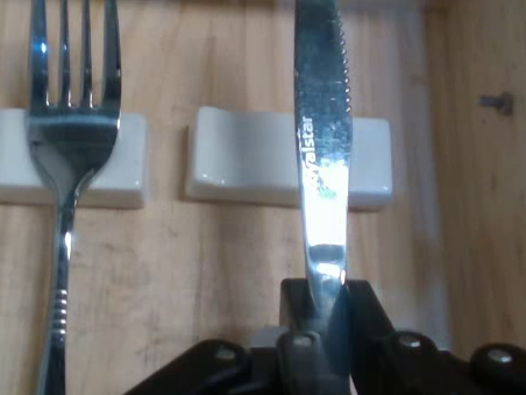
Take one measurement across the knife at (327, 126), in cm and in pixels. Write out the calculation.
True span ≈ 1.4 cm
Edge pixels: (296, 128), (351, 126)
Span in pixels = sqrt((351 - 296)^2 + (128 - 126)^2) = 55 px
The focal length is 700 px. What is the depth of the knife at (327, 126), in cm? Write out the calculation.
Depth = focal length * true span / span in pixels = 700 * 1.4 / 55 = 17.8 cm
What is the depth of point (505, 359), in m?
0.134
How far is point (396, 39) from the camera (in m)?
0.293
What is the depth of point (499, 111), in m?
0.242
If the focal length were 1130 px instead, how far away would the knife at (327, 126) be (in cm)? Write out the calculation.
Depth = focal length * true span / span in pixels = 1130 * 1.4 / 55 = 28.8 cm
